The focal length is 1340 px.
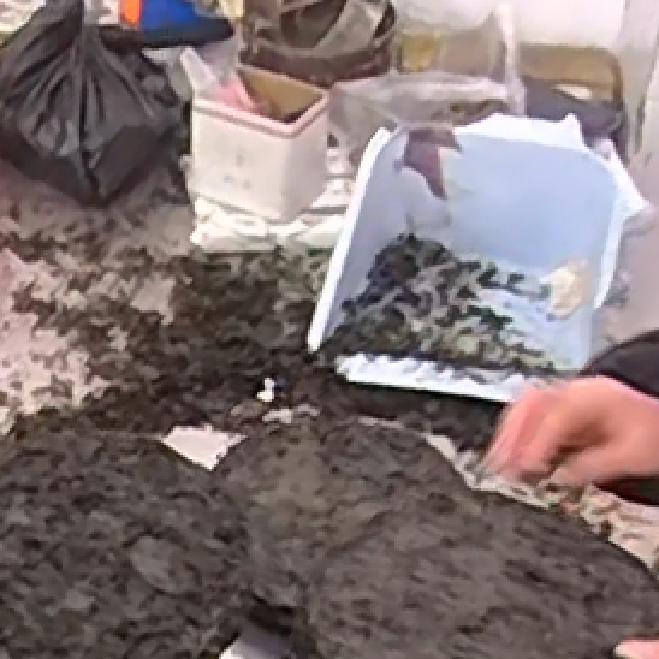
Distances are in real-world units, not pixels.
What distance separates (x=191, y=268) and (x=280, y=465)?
1.126 ft

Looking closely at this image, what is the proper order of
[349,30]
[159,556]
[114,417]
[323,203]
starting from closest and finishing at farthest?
1. [159,556]
2. [114,417]
3. [323,203]
4. [349,30]

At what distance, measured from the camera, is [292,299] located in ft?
4.23

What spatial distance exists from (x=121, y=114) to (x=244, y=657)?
2.277 feet

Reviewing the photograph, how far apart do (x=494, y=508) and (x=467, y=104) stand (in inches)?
25.65

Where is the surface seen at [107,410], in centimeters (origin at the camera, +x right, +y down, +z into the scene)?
(-19.2, 6.9, 114.1)

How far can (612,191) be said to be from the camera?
1320 millimetres

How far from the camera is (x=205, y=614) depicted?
0.70m

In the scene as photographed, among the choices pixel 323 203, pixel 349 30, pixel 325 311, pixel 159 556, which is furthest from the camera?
pixel 349 30

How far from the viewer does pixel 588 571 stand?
2.578 feet

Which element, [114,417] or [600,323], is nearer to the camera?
[114,417]

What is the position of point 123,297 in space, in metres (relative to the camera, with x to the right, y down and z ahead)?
(-0.199, -0.032, 1.289)

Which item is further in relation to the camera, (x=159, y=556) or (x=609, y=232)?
(x=609, y=232)

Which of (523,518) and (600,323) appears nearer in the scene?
(523,518)

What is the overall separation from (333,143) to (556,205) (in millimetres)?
263

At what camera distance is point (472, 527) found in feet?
2.69

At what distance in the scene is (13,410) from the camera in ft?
3.77

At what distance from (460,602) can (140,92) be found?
0.88 meters

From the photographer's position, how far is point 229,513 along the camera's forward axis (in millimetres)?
773

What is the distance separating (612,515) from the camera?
3.530 feet

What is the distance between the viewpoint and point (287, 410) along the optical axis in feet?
3.83

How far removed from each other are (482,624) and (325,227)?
68.8 centimetres

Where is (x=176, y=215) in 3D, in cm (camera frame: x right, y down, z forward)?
(-16.1, -12.0, 140.4)
